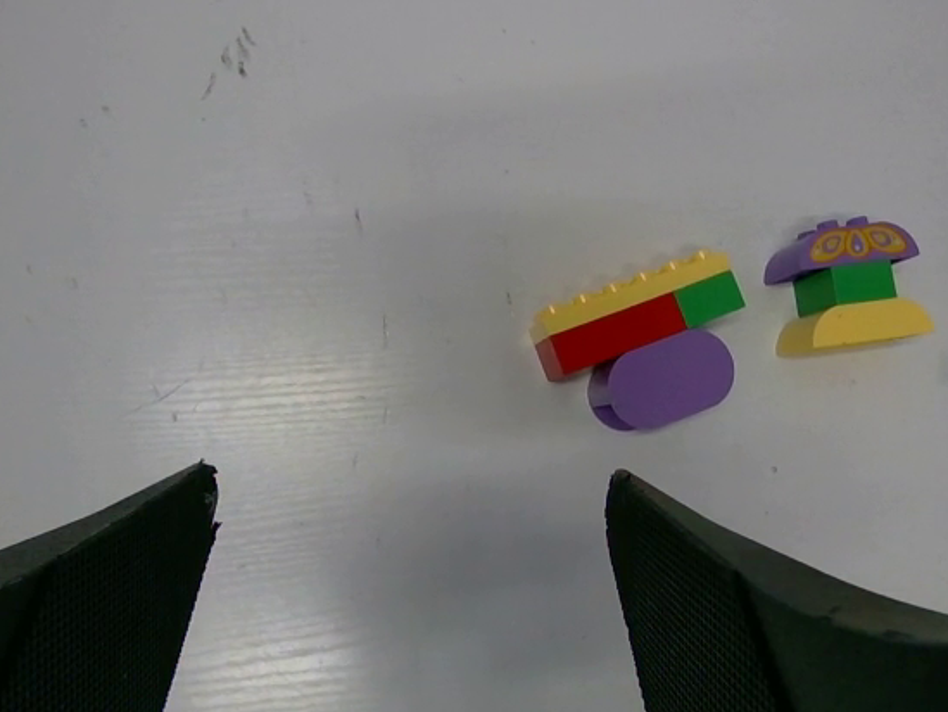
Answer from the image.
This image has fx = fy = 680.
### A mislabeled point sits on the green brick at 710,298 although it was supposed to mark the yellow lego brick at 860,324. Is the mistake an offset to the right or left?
left

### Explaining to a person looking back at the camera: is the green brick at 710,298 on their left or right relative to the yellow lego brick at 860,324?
right

